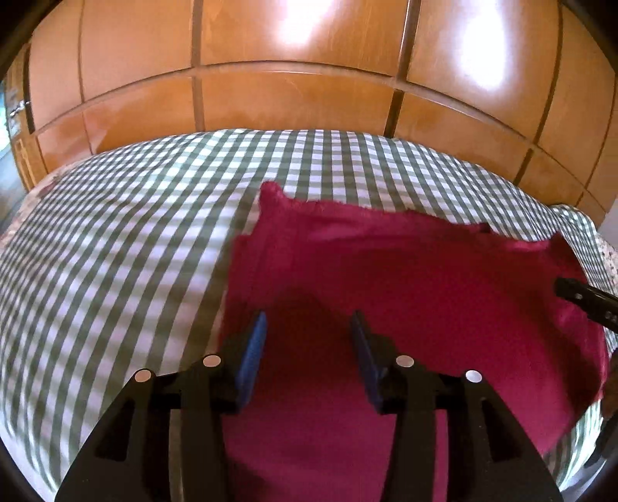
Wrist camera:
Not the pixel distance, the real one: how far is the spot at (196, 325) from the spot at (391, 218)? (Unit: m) 0.18 m.
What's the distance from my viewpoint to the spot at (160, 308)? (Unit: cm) 15 cm.
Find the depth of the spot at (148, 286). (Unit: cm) 16 cm.
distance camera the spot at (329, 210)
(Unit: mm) 200 mm.
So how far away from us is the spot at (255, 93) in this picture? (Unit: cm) 35 cm.
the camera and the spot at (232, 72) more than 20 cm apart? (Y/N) Y.
